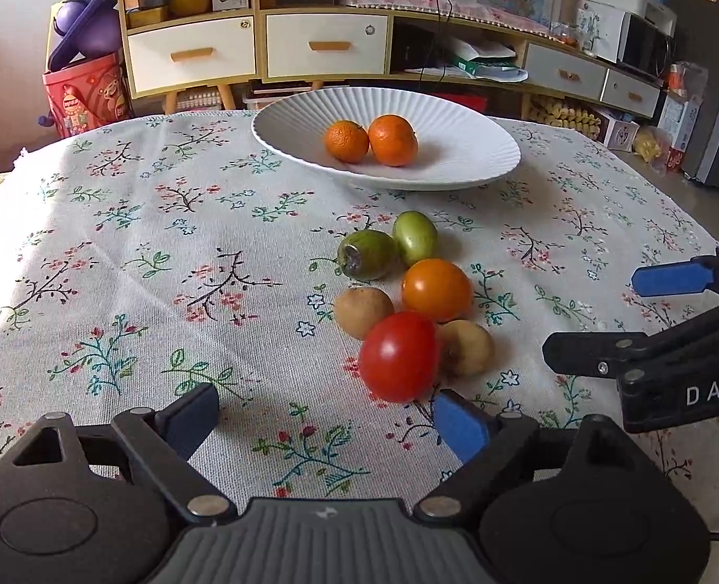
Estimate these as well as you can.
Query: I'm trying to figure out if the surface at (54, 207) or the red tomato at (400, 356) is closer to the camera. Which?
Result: The red tomato at (400, 356).
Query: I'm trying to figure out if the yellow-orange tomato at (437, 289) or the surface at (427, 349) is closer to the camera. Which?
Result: The surface at (427, 349).
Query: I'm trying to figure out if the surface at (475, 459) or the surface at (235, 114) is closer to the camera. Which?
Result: The surface at (475, 459).
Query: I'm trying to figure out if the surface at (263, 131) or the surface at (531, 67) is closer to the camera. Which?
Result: The surface at (263, 131).
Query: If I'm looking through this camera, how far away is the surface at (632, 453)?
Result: 2.8 in.
